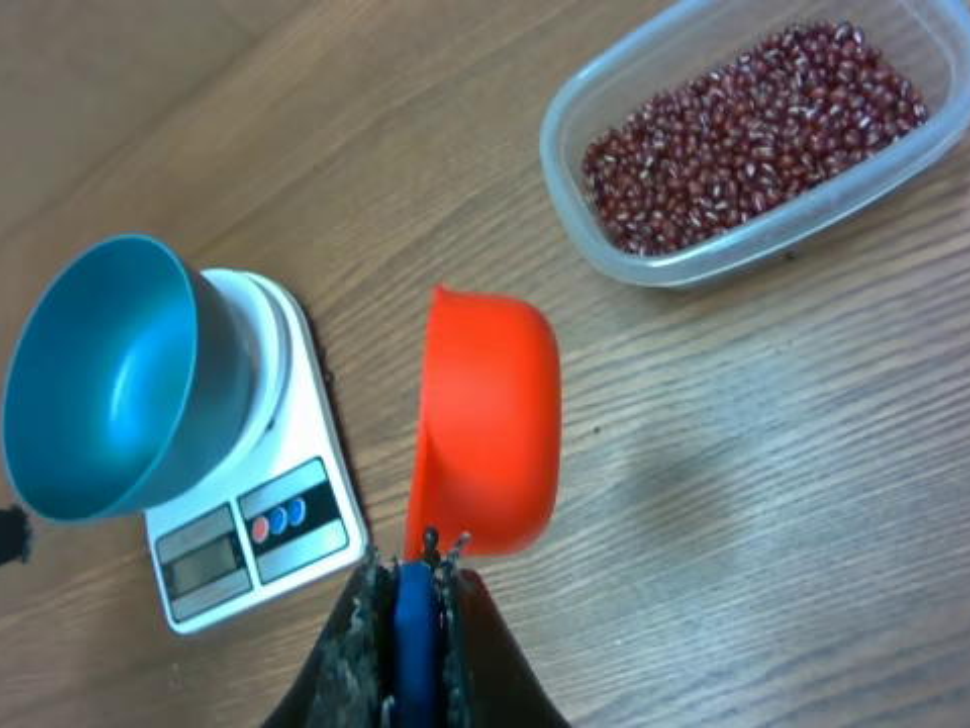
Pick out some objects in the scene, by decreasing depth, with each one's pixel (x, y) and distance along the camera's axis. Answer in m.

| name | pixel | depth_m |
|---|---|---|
| teal bowl | [128, 381] | 0.443 |
| white kitchen scale | [279, 512] | 0.387 |

